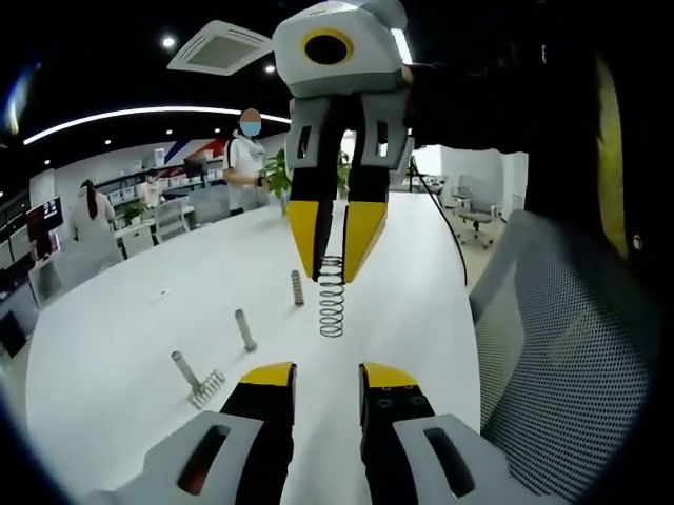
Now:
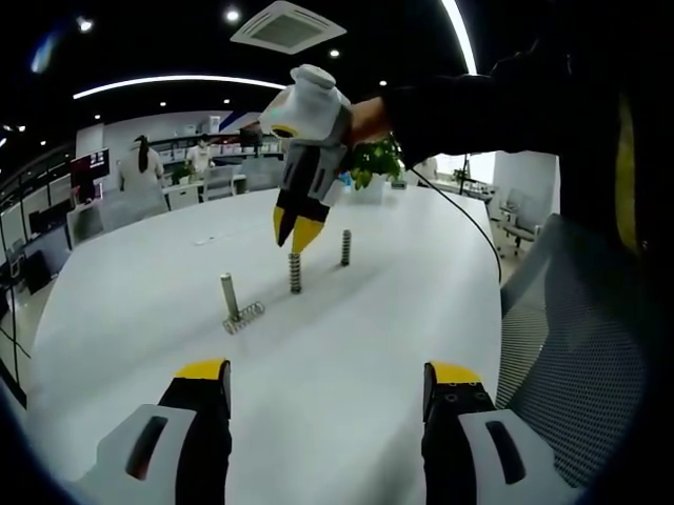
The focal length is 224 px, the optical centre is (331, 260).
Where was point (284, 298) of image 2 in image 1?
[241, 358]
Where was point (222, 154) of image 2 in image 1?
[170, 187]
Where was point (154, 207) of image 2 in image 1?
[109, 255]
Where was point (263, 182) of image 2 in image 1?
[215, 212]
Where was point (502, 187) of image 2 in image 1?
[452, 176]
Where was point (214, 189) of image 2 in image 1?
[166, 226]
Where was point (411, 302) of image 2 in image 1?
[374, 338]
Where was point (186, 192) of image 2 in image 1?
[139, 232]
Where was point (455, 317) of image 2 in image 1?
[424, 345]
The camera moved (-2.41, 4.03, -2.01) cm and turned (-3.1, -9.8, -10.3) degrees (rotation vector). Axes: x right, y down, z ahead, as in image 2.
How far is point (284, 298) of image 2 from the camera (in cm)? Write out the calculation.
Match in image 1: (241, 358)
Lens distortion: too large to triangulate
Depth ≈ 28.3 cm
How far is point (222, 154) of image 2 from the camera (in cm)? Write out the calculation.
Match in image 1: (170, 187)
Lens distortion: too large to triangulate
Depth ≈ 426.9 cm
